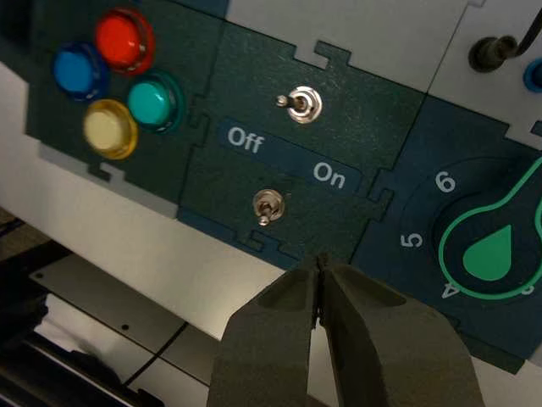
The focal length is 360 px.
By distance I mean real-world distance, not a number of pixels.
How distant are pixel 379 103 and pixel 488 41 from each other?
0.048 metres

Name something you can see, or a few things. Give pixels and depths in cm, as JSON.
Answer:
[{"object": "bottom switch", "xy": [266, 206], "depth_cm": 18.8}, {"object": "top switch", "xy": [304, 103], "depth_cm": 16.8}]

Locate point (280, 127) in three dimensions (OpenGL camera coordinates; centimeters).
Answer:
(0.5, 3.7, -17.6)

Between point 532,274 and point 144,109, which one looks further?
point 144,109

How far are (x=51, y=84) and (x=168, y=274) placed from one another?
17.7 centimetres

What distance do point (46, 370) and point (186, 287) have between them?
181 millimetres

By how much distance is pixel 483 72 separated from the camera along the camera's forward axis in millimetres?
140

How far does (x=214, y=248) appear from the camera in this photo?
30.3cm

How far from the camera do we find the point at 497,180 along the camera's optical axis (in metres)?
0.150

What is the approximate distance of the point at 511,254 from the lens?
140mm

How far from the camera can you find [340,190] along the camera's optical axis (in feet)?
0.574

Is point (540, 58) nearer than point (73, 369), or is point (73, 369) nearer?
point (540, 58)

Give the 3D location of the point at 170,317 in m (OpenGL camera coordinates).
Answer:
(-0.137, -0.157, -0.508)

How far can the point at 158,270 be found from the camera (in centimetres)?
32.8

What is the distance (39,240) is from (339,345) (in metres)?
0.571

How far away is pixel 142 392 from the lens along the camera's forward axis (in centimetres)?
48.8

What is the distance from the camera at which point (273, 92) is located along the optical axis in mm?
173
